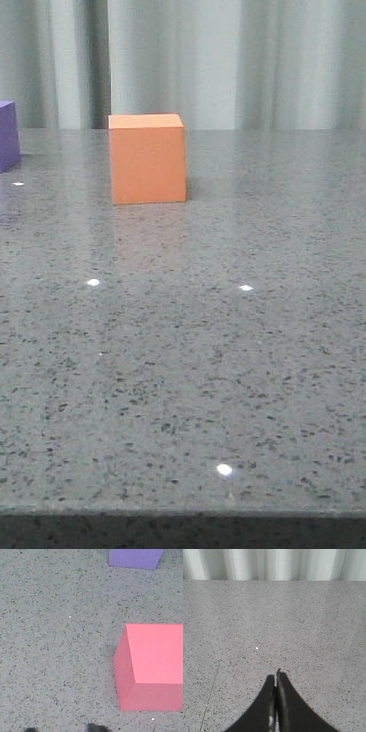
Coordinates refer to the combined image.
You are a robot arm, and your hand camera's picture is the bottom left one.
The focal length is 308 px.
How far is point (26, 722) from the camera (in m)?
0.288
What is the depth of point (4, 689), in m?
0.302
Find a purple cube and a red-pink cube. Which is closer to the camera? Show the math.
Purple cube: pixel (136, 552), depth: about 37.7 cm
Red-pink cube: pixel (158, 665), depth: about 25.6 cm
Compare the depths: 25.6 < 37.7
Answer: red-pink cube
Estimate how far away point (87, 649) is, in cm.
33.1
